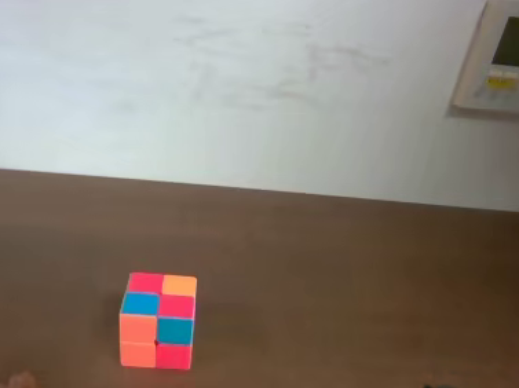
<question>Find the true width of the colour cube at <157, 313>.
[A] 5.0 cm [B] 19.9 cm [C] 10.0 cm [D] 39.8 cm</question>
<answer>A</answer>
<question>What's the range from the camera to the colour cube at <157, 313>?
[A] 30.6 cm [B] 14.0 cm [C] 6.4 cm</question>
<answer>A</answer>
